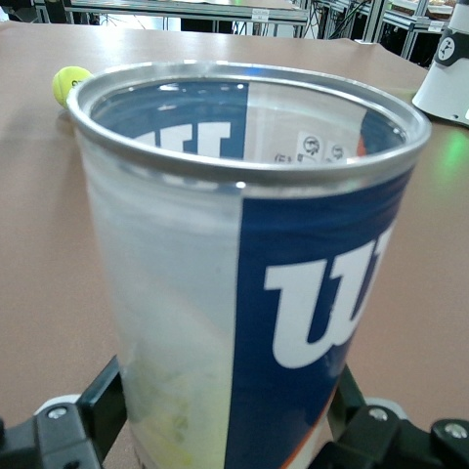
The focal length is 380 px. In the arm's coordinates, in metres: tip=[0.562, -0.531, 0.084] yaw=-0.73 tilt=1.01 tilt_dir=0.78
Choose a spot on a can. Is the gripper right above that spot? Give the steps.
Can: at (250, 264)
Where the gripper would land: (224, 464)
Offset right in the picture ≈ 0.002 m
Offset up in the picture ≈ -0.036 m (measured parallel to the ground, though from here the point appears above the landing spot)
Picture right, in the arm's axes = (cos(yaw), sin(yaw)) = (cos(-0.73), sin(-0.73)) = (0.745, -0.667)
Picture up, in the arm's axes = (-sin(yaw), cos(yaw)) = (0.667, 0.745)
Move = offset right × picture right + offset up × picture up = 0.002 × (0.745, -0.667) + (-0.036) × (0.667, 0.745) = (-0.023, -0.028) m
New position = tip + move = (0.562, -0.531) + (-0.023, -0.028) = (0.539, -0.559) m
Distance to move = √((-0.023)² + (-0.028)²) = 0.036 m
Lined up (within 0.02 m)? 0.036 ≥ 0.02, so no
